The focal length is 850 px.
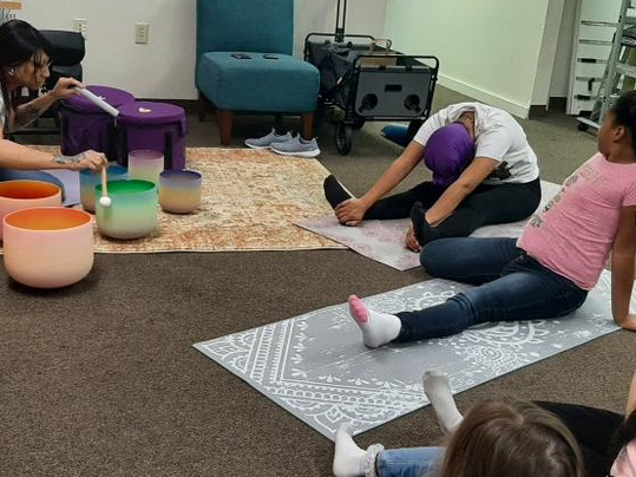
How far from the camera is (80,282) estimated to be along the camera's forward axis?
2354 mm

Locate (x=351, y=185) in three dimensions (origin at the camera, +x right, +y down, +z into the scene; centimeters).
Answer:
(14, -23, 366)

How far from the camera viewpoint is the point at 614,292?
7.31 ft

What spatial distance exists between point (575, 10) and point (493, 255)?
3.77 metres

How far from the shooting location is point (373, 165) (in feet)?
13.2

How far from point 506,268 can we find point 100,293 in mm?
1119

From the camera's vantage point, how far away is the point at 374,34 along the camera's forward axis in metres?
5.11

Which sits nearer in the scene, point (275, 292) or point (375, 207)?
point (275, 292)

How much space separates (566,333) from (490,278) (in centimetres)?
30

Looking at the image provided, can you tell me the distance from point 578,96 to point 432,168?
3290 mm

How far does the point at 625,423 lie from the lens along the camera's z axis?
1168mm

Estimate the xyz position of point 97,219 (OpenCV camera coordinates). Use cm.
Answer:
(-69, -6, 264)

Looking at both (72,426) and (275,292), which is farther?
(275,292)

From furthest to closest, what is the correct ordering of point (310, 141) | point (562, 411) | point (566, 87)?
point (566, 87), point (310, 141), point (562, 411)

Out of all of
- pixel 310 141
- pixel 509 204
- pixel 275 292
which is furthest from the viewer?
pixel 310 141

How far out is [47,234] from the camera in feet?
7.05

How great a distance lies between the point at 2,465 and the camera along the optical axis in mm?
1538

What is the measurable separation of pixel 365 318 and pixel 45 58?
1328 mm

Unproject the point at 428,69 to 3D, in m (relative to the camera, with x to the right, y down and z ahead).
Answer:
(0.55, -0.84, 4.19)

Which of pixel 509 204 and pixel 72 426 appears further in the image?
pixel 509 204

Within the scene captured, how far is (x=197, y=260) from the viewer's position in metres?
2.61

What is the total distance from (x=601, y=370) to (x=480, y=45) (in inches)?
172

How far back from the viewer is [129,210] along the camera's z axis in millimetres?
2603
